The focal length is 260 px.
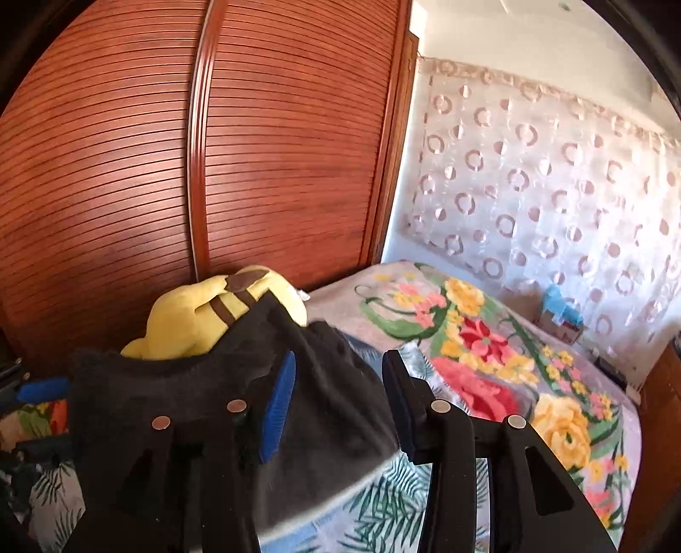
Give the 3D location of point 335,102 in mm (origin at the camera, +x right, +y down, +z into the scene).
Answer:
(-9, -644, 730)

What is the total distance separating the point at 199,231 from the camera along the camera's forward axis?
25.89 inches

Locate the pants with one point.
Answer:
(141, 383)

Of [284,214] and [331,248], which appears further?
[331,248]

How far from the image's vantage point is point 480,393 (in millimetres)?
652

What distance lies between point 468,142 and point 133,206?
1.85 meters

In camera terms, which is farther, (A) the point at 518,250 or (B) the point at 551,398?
(A) the point at 518,250

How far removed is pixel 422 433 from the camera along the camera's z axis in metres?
0.07

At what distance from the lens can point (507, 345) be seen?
81.9cm

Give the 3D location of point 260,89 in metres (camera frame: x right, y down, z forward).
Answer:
(-0.213, -0.565, 0.554)

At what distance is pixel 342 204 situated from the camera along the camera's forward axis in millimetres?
1008

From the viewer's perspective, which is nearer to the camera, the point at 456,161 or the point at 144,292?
the point at 144,292

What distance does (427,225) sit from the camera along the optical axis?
1.90m

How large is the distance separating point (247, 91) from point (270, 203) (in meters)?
0.36

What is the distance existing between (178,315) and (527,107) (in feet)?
6.48

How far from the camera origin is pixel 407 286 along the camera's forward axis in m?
1.03

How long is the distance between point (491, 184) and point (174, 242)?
173.8cm

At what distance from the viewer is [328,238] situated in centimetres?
104.6
